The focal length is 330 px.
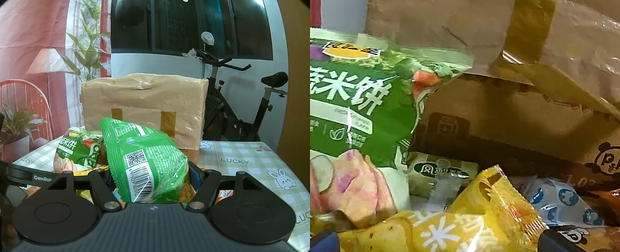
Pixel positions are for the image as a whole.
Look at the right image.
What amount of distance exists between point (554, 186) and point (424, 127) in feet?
0.385

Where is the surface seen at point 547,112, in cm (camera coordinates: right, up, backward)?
(6.6, 1.2, -25.9)

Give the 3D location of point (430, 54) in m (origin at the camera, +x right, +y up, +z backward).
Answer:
(-0.022, 0.049, -0.219)

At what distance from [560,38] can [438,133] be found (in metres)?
0.127

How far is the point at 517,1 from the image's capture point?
8.53 inches

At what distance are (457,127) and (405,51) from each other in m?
0.085

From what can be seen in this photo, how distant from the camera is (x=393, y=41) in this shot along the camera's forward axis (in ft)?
0.781

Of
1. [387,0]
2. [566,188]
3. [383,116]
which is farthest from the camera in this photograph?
[566,188]

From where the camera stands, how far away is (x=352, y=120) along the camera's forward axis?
177 millimetres

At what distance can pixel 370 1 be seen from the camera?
0.226 m

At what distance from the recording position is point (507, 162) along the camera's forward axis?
290 mm

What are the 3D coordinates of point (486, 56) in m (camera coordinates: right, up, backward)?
(0.016, 0.051, -0.239)

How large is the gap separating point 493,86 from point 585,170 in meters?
0.120

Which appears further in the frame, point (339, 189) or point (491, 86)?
point (491, 86)

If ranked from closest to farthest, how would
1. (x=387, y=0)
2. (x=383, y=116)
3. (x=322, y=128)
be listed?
(x=322, y=128) → (x=383, y=116) → (x=387, y=0)

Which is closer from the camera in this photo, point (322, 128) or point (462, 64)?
point (322, 128)

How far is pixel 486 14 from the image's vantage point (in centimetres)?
22.4

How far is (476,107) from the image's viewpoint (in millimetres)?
264

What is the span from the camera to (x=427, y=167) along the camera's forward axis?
265 mm

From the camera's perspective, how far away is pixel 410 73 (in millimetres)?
198

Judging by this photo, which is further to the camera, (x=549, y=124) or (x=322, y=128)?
(x=549, y=124)

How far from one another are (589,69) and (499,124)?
8.7cm

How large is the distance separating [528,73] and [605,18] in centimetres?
7.3
